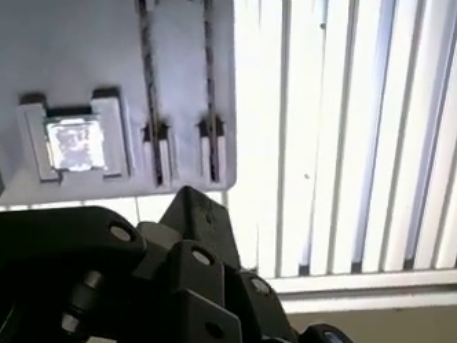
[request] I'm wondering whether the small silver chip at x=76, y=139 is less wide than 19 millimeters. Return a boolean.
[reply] false
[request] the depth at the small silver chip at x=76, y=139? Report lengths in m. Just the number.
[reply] 0.345
